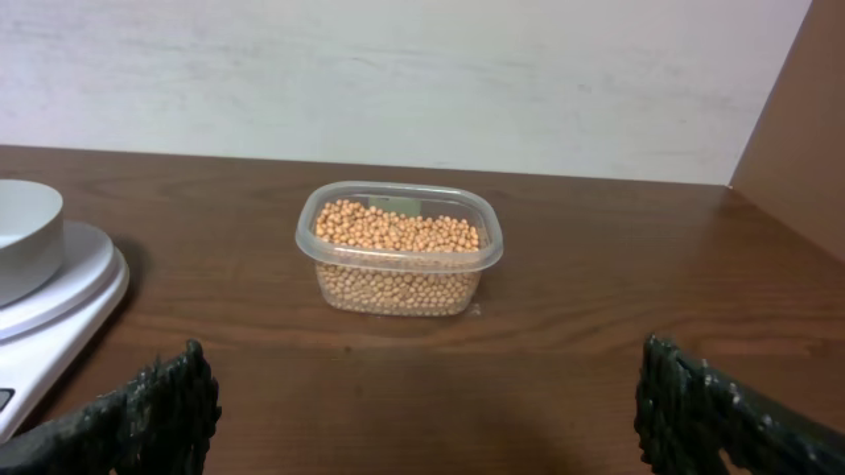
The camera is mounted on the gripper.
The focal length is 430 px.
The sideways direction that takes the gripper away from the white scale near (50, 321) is right.
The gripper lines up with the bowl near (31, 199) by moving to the left.
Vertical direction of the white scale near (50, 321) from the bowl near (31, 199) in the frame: down
